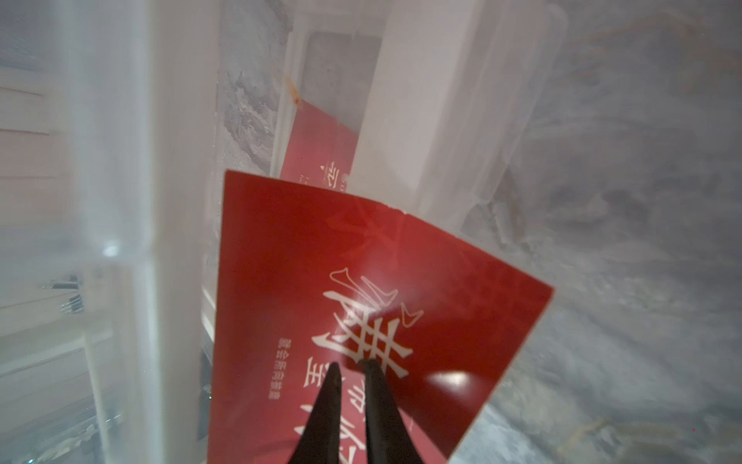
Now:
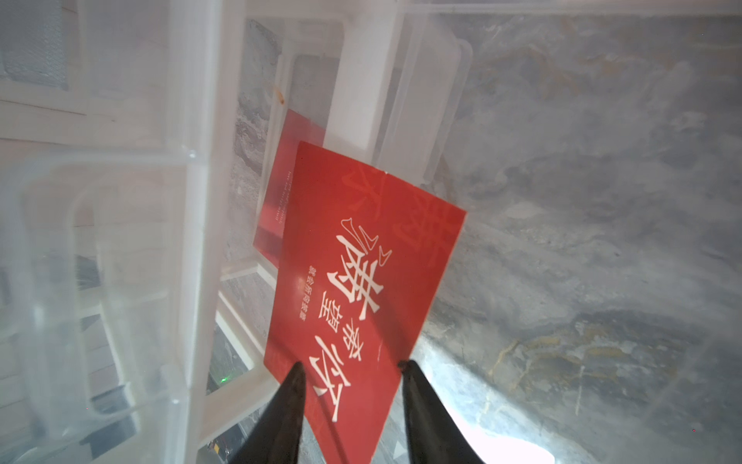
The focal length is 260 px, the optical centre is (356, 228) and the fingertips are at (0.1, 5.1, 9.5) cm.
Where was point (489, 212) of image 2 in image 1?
[575, 248]
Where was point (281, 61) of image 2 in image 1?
[291, 41]
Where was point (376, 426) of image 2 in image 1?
out of view
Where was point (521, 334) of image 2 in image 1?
[613, 413]
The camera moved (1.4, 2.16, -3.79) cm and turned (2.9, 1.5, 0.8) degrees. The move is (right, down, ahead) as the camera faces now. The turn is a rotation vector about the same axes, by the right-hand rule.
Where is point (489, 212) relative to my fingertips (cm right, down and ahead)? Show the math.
Match in image 1: (575, 248)
Lens distortion: small
Corrected for the turn = (575, 248) rotated by (-2.9, -1.5, -0.8) degrees = (565, 258)
Disparity in x = 565 - 489 = 76 px
Pixels from centre = 565 - 356 = 209 px
Depth = (focal length × move right - pixels from centre × move ahead) / disparity = (260 × 1.4 - 209 × (-3.79)) / 76 = (364 - (-792.11)) / 76 = 1156.11 / 76 = 15.2 cm
Right of the camera = (x - centre x) × depth / focal length = (489 - 356) × 15.2 / 260 = 7.8 cm
Down from the camera = (y - centre y) × depth / focal length = (212 - 228) × 15.2 / 260 = -0.9 cm
Offset = (right, down, depth) - fingertips = (7.8, -0.9, 15.2) - (0.1, 5.1, 9.5) = (7.7, -6.0, 5.7) cm
Between the fingers? no
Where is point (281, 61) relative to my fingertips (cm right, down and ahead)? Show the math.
Match in image 1: (291, 41)
Lens distortion: small
Corrected for the turn = (291, 41) rotated by (-2.9, -1.5, -0.8) degrees = (284, 60)
Disparity in x = 284 - 281 = 3 px, too small to triangulate
Depth ≈ 25.3 cm
Right of the camera ≈ -7.3 cm
Down from the camera ≈ -15.2 cm
Offset = (right, down, depth) - fingertips = (-7.3, -15.2, 25.3) - (0.1, 5.1, 9.5) = (-7.4, -20.3, 15.8) cm
Between the fingers? no
